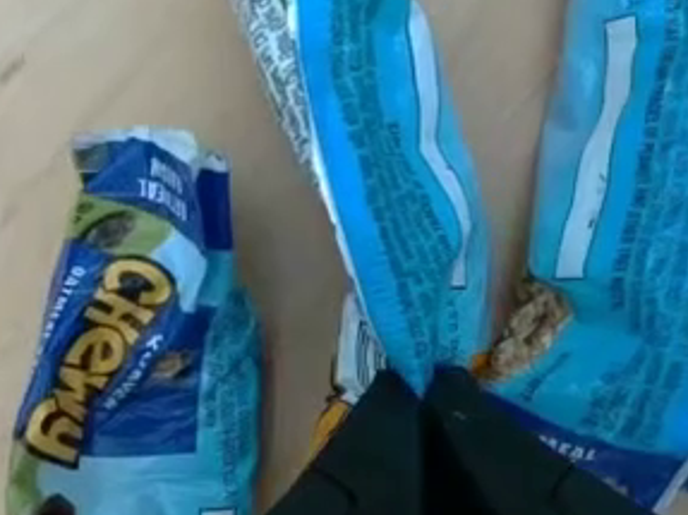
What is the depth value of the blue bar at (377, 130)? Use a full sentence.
The camera sees the blue bar at (377, 130) at a depth of 109 millimeters.

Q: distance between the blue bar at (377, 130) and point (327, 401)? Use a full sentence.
Measured point to point, the blue bar at (377, 130) and point (327, 401) are 45 millimeters apart.

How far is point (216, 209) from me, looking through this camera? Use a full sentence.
The camera depth at point (216, 209) is 116 millimeters.

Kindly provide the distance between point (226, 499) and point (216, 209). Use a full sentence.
The Euclidean distance from point (226, 499) to point (216, 209) measures 42 millimeters.

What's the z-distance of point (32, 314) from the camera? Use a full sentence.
The distance from the camera to point (32, 314) is 132 millimeters.

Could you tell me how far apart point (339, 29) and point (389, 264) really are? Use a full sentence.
From point (339, 29) to point (389, 264) it is 34 millimeters.

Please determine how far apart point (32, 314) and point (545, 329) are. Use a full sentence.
The real-world distance between point (32, 314) and point (545, 329) is approximately 86 millimeters.

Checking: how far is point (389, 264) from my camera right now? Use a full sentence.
As far as I can tell, point (389, 264) is 106 millimeters from the camera.

